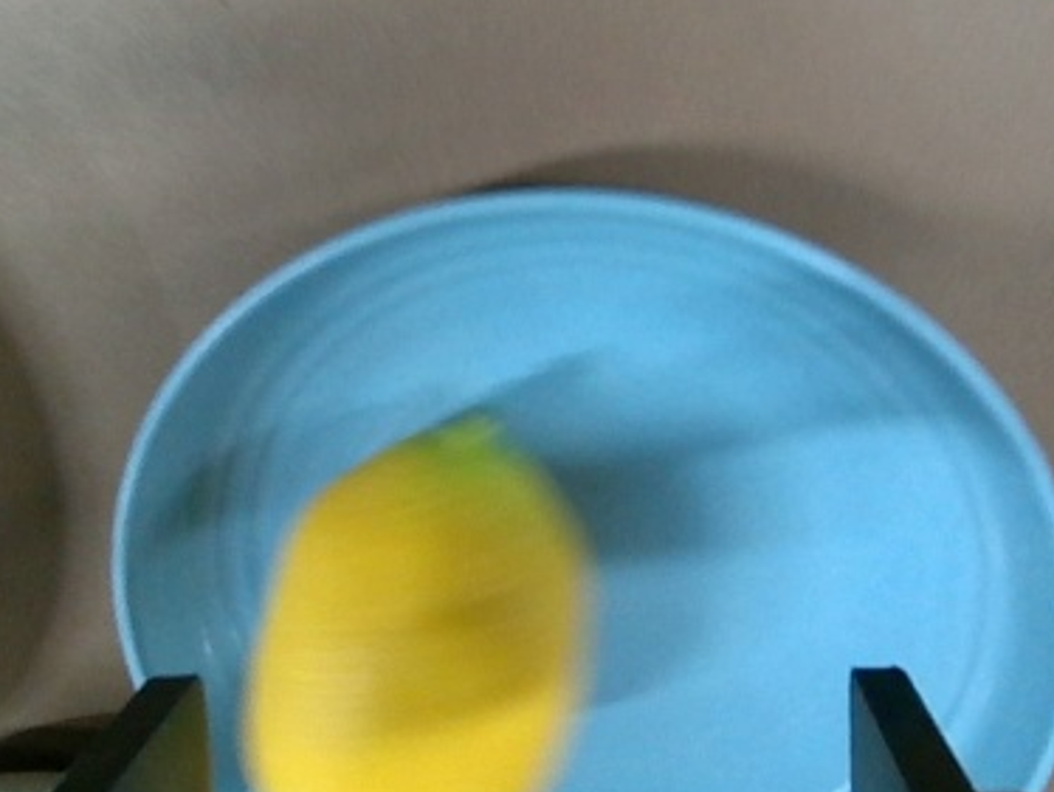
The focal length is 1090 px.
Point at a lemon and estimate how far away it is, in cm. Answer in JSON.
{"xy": [418, 658], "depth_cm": 18.2}
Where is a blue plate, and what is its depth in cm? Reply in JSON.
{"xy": [824, 542], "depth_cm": 22.3}
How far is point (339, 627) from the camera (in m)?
0.179
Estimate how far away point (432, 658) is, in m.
0.184
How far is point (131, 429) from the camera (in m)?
0.246
